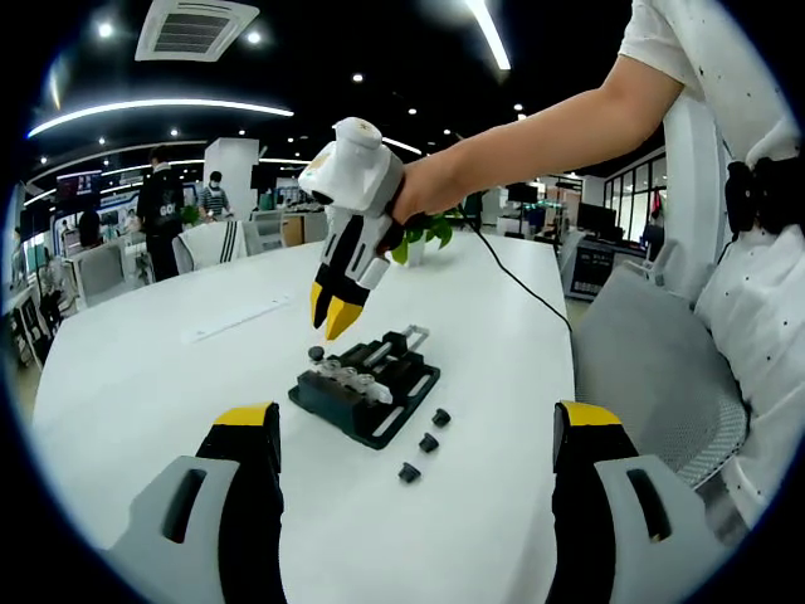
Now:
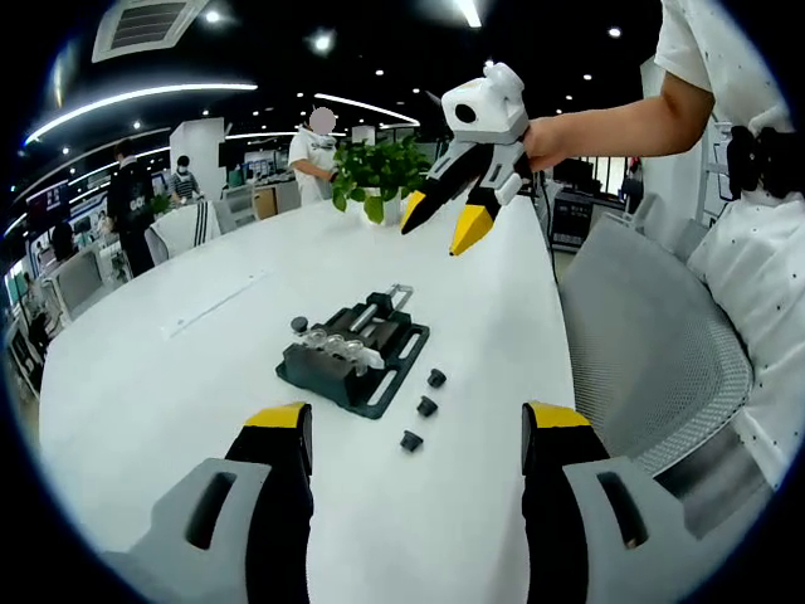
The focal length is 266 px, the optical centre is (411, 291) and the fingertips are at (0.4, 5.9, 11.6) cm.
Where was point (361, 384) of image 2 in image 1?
[368, 416]
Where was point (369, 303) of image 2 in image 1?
[384, 341]
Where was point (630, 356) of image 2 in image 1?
[634, 403]
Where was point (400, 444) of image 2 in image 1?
[398, 475]
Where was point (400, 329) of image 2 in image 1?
[412, 368]
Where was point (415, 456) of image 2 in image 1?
[412, 487]
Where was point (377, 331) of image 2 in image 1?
[390, 368]
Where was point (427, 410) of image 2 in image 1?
[428, 447]
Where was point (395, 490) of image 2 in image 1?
[389, 516]
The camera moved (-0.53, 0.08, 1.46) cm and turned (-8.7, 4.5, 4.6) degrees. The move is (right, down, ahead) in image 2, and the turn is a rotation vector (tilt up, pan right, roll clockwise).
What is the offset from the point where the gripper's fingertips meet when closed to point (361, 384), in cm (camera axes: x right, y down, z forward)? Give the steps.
In image 1: (368, 416)
Lens distortion: too large to triangulate
Depth: about 24.3 cm
Right of the camera: about -4.8 cm
Down from the camera: about 9.0 cm
From the fingertips = (right, down, depth) - fingertips = (-4.8, 9.0, 24.3) - (0.4, 5.9, 11.6) = (-5.2, 3.1, 12.7) cm
Would the fingertips close on that exact spot? no
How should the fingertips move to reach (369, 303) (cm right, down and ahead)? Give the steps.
In image 1: (384, 341)
Lens distortion: small
Corrected for the turn = (384, 341) rotated by (8.7, -4.5, -4.6) degrees = (366, 303)
Disparity in x = 366 - 369 = -3 px, too small to triangulate
Depth: about 34.5 cm
Right of the camera = (x - centre x) * depth / focal length = (369 - 411) * 34.5 / 266 = -5.4 cm
Down from the camera = (y - centre y) * depth / focal length = (303 - 291) * 34.5 / 266 = 1.6 cm
From the fingertips = (right, down, depth) - fingertips = (-5.4, 1.6, 34.5) - (0.4, 5.9, 11.6) = (-5.8, -4.3, 22.9) cm
Would the fingertips close on that exact spot? no
